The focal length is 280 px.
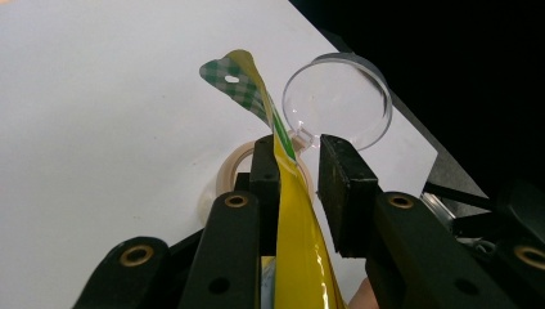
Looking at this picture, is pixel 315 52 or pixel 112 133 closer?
pixel 112 133

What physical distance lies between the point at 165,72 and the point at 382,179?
319 millimetres

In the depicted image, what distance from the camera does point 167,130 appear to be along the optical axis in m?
0.30

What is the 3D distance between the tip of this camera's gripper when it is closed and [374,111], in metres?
0.11

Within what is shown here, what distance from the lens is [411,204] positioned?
0.07 meters

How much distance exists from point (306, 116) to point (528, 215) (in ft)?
1.11

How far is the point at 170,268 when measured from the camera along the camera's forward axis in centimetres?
6.2

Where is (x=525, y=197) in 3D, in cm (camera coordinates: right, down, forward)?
(32.9, 5.6, 36.1)

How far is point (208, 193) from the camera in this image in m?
0.29

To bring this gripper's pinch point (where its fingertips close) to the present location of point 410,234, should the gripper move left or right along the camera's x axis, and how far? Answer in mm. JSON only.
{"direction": "right", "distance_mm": 21}

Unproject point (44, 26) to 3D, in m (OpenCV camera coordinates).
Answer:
(-0.233, -0.131, 0.283)

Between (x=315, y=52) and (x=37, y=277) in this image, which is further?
(x=315, y=52)

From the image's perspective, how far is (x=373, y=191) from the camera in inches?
3.07

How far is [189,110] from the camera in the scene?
316 millimetres

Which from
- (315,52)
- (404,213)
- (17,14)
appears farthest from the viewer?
(315,52)

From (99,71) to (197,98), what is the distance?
10.2 centimetres

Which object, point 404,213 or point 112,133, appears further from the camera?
point 112,133

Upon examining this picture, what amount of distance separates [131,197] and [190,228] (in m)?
0.06

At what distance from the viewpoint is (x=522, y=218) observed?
344 millimetres

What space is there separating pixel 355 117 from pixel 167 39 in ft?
0.84

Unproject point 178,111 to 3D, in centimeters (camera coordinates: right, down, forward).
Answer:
(-10.5, -4.8, 31.0)

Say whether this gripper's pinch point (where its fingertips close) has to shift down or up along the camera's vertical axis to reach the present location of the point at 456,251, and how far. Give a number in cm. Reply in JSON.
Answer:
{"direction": "down", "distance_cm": 1.8}

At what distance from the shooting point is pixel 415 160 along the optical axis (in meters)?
0.44

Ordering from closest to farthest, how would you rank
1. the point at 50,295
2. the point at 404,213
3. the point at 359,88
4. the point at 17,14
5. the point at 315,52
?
the point at 404,213 → the point at 359,88 → the point at 50,295 → the point at 17,14 → the point at 315,52

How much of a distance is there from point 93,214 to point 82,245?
0.03 meters

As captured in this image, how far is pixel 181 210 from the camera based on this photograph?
274 mm

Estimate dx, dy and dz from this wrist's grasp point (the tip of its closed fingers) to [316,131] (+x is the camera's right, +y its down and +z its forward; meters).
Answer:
(0.026, -0.020, 0.116)
